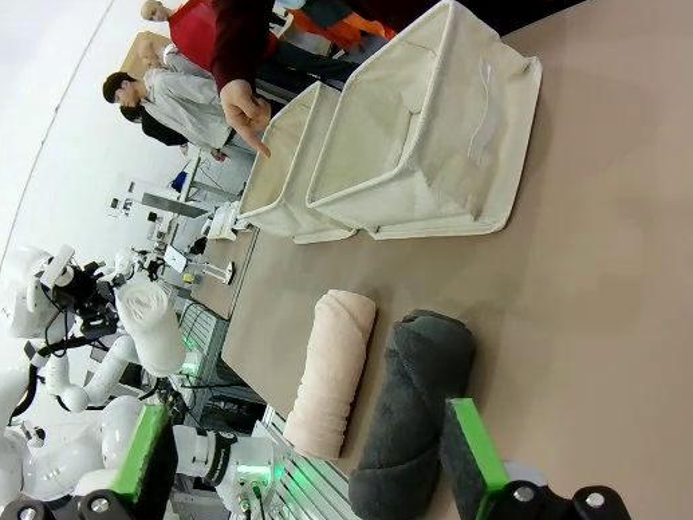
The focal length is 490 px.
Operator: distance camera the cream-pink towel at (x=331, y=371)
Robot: 58.6 centimeters
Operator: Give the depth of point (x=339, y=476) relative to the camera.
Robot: 81.6 centimeters
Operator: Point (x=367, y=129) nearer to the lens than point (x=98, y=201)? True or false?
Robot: true
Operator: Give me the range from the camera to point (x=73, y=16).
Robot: 390.5 centimeters
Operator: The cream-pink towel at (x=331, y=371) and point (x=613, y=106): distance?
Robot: 43.3 centimeters
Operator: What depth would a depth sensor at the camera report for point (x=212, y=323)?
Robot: 224.6 centimeters
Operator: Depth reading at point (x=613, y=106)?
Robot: 39.1 centimeters
